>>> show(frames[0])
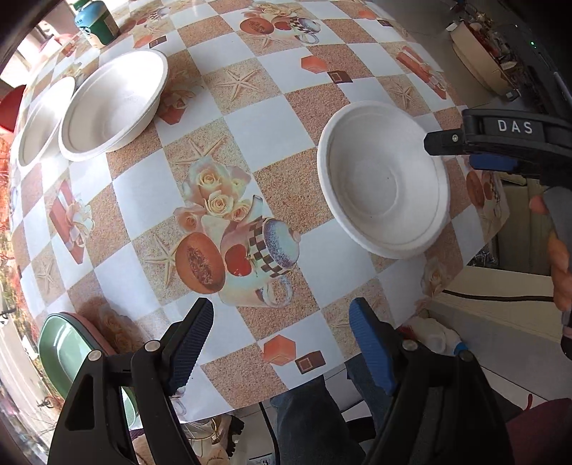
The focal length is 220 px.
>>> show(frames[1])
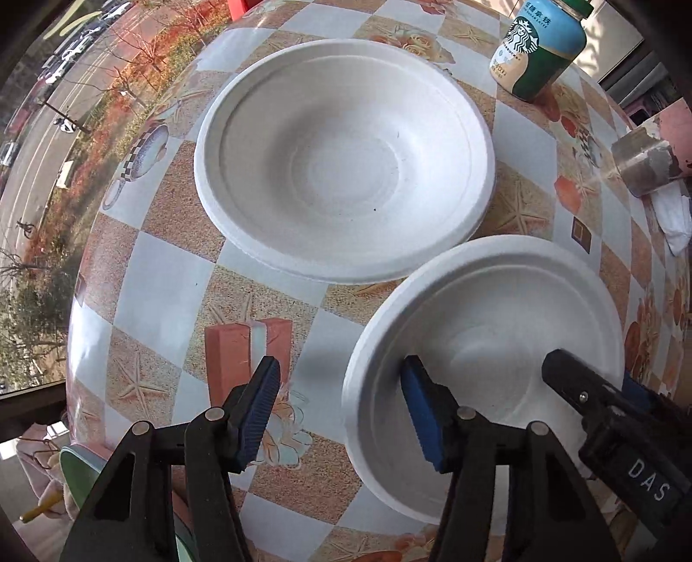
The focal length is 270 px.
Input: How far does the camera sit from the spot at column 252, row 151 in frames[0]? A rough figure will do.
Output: 18 cm
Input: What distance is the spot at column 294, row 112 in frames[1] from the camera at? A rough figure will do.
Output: 12 cm
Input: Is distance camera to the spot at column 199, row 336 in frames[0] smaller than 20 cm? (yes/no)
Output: yes
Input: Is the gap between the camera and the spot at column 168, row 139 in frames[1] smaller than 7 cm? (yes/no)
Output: no
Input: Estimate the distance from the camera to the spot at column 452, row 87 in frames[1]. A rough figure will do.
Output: 9 cm
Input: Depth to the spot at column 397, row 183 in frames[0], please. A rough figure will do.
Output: 18 cm
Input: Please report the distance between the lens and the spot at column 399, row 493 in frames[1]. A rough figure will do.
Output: 9 cm
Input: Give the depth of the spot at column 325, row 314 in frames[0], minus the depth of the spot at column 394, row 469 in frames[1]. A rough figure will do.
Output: 9 cm
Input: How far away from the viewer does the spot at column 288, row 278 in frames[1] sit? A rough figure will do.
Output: 13 cm
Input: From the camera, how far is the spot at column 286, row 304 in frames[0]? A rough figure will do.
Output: 18 cm
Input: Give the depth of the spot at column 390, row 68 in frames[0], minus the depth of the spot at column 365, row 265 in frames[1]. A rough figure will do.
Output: 10 cm
